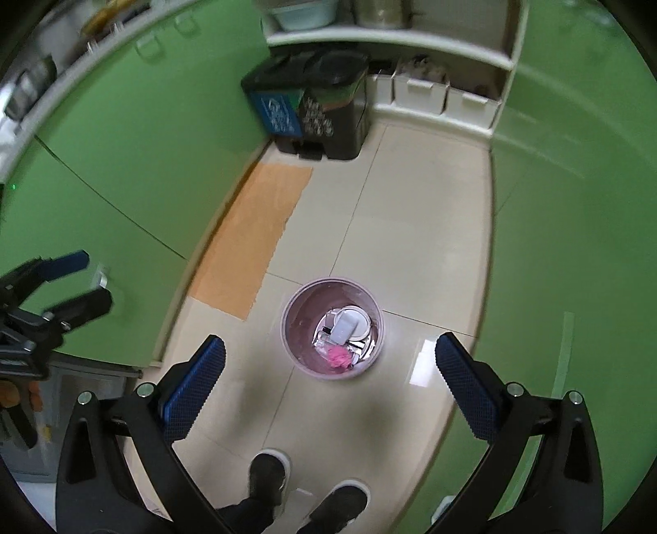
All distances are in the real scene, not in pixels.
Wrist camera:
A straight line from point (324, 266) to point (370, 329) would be 10 inches long.
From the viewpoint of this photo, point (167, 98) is 18 inches away.
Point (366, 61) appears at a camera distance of 24 inches.
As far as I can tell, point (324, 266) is 30 inches from the camera.
